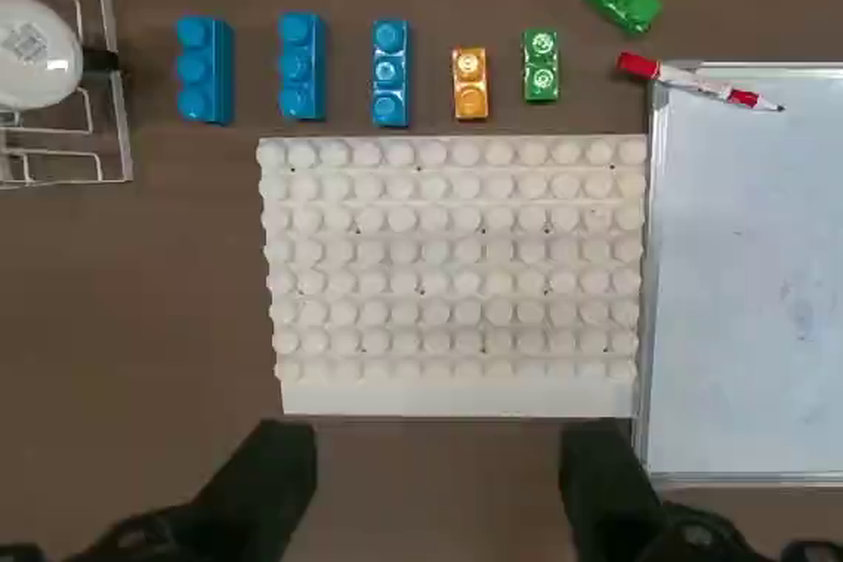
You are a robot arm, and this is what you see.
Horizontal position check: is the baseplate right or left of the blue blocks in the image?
Right

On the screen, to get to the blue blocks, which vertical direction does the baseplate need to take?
Up

